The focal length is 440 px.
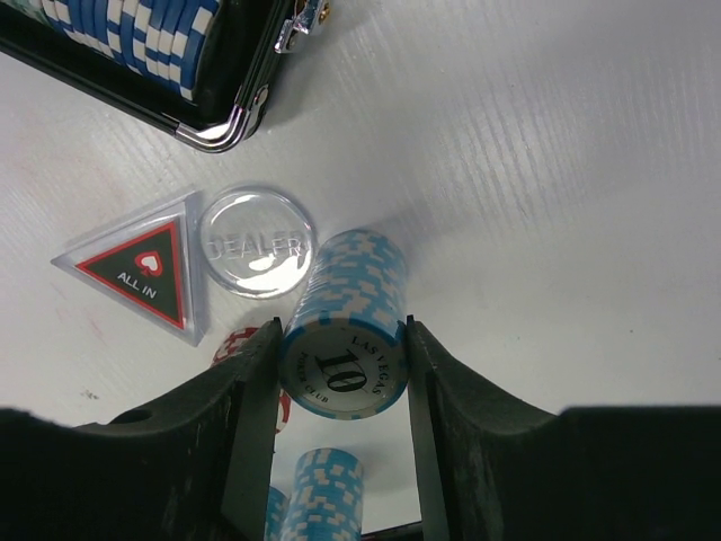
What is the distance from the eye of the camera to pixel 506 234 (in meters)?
0.18

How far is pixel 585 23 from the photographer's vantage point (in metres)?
0.14

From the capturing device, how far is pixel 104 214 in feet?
0.61

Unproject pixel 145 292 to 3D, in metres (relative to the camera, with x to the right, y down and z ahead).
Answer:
(-0.096, 0.009, 0.194)

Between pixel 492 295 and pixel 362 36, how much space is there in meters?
0.12

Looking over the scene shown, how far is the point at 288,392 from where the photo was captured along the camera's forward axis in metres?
0.14

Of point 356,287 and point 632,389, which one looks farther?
point 632,389

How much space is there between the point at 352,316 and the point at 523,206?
9.2cm

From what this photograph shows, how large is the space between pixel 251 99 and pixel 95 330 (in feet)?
0.50

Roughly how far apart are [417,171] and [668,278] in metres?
0.12

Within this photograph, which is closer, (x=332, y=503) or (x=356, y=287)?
(x=356, y=287)

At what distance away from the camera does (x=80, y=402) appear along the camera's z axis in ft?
0.79

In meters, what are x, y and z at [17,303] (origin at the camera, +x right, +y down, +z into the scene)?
(-0.167, 0.015, 0.211)

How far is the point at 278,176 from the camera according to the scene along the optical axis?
0.573 feet

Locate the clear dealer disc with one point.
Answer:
[257, 242]

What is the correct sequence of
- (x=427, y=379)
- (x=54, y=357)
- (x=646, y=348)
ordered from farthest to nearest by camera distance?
(x=54, y=357)
(x=646, y=348)
(x=427, y=379)

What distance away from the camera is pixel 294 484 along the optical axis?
236mm

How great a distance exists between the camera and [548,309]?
0.20 meters
